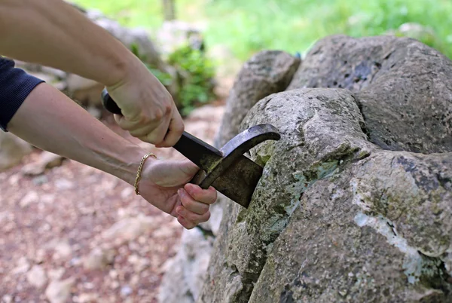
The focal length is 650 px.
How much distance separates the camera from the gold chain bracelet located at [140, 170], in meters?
1.055

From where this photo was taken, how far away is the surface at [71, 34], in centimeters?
76.7

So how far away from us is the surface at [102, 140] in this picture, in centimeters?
103.9

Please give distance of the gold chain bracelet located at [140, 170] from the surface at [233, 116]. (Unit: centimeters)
48.0

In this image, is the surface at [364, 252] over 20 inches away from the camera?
yes

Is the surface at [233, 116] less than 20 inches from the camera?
no

